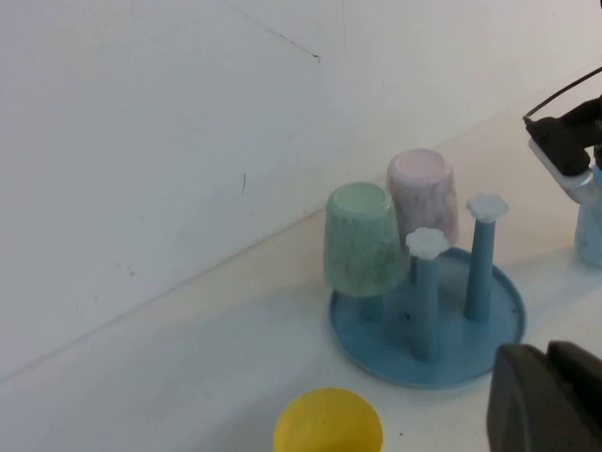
camera range to the point at x=423, y=310 (inches) = 21.4
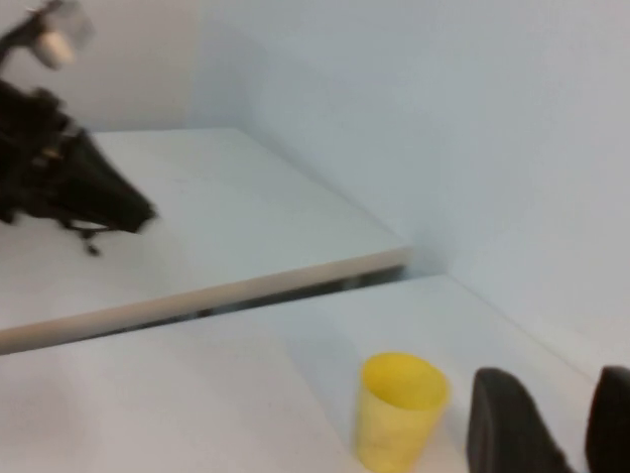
camera range to the point at x=141, y=97 (inches) = 53.7
